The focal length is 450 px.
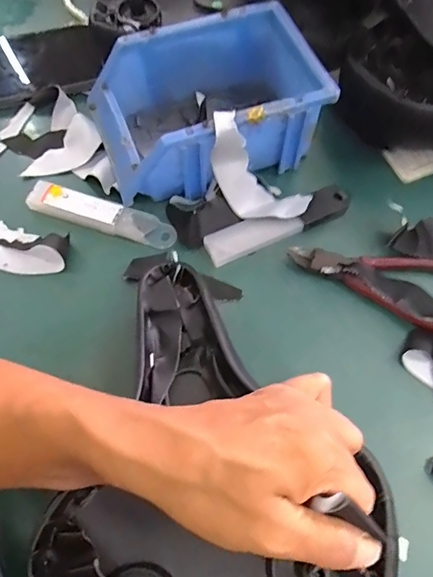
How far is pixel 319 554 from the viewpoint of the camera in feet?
0.594

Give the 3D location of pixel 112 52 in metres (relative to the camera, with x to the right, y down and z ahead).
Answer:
(-0.085, -0.194, 0.369)

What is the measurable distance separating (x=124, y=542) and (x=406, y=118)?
0.371m

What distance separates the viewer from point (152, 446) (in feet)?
0.611

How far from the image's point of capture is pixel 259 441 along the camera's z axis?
0.186m

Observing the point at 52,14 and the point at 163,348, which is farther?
the point at 52,14

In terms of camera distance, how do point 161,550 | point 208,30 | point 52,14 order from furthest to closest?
point 52,14 > point 208,30 > point 161,550

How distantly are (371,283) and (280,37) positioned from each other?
22.9 centimetres

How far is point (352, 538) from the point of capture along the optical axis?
0.613ft

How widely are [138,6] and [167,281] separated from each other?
279mm

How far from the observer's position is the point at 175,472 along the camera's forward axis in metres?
0.181

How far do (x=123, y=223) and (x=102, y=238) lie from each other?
23 mm

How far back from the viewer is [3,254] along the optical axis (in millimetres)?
362

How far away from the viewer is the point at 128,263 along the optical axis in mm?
359

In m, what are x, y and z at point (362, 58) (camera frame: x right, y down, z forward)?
(0.130, -0.204, 0.397)

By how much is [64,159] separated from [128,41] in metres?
0.112

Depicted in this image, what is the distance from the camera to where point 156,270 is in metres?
0.326

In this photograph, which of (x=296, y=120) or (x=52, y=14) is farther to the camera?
(x=52, y=14)

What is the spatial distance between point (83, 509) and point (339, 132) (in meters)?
0.365

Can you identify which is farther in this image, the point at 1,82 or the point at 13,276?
the point at 1,82

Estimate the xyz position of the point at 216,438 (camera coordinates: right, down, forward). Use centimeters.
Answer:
(0.0, 6.2, 18.7)

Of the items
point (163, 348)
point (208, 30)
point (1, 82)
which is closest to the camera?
point (163, 348)

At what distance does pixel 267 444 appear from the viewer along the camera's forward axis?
0.186 meters
